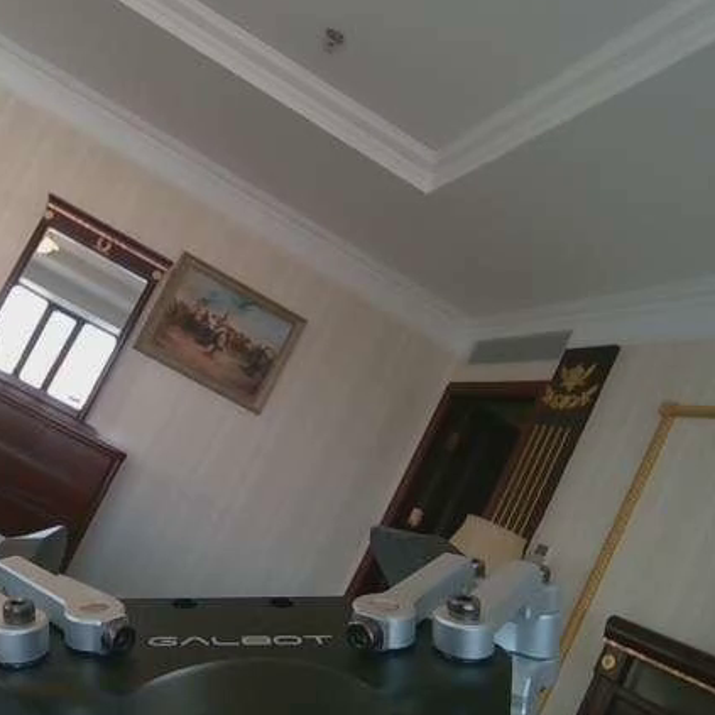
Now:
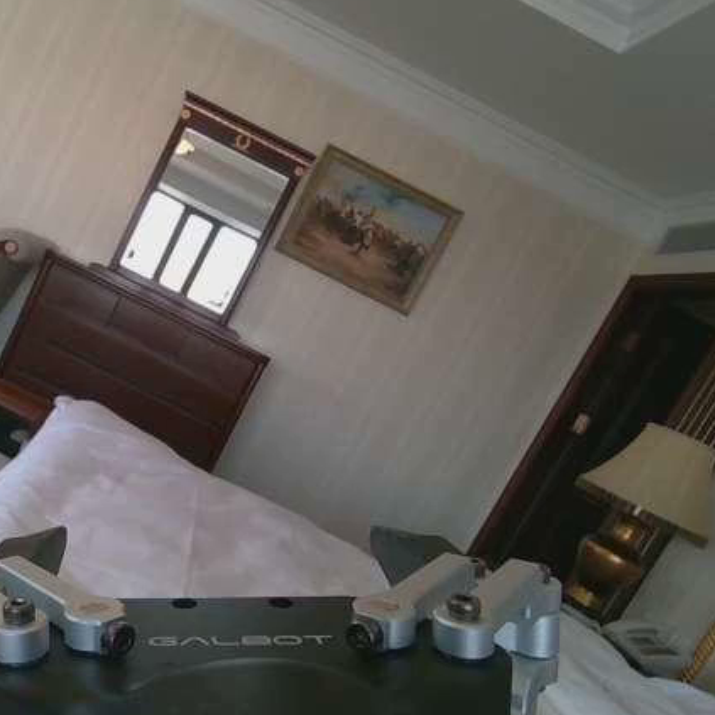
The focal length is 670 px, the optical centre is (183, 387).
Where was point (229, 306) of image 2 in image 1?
[87, 402]
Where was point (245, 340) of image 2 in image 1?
[103, 436]
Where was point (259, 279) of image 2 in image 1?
[117, 376]
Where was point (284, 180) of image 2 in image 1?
[143, 282]
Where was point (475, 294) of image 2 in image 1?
[319, 396]
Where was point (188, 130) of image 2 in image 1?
[51, 230]
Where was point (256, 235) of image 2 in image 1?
[116, 333]
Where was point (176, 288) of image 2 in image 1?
[36, 383]
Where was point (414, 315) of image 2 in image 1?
[265, 414]
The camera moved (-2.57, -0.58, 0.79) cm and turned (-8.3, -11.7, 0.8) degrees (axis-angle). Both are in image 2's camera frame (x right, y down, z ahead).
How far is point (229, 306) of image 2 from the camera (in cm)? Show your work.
Same point in image 1: (87, 402)
Lens distortion: small
Without the rotation = (87, 402) rotated by (8.3, 11.7, -0.8) degrees = (224, 305)
Parallax in x = 224 - 229 = -5 px, too small to triangulate
Estimated depth ≈ 355.8 cm
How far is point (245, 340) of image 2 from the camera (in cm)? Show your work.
Same point in image 1: (103, 436)
Lens distortion: small
Without the rotation = (103, 436) rotated by (8.3, 11.7, -0.8) degrees = (241, 339)
Parallax in x = 241 - 245 = -4 px, too small to triangulate
Estimated depth ≈ 362.1 cm
